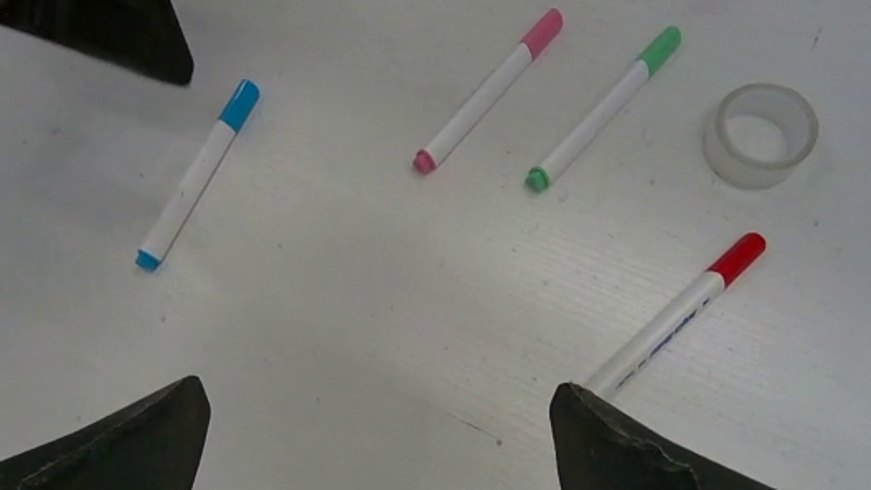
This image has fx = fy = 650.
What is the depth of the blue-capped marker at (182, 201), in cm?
37.2
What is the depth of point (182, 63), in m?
0.286
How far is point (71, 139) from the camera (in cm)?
38.0
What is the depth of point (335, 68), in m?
0.375
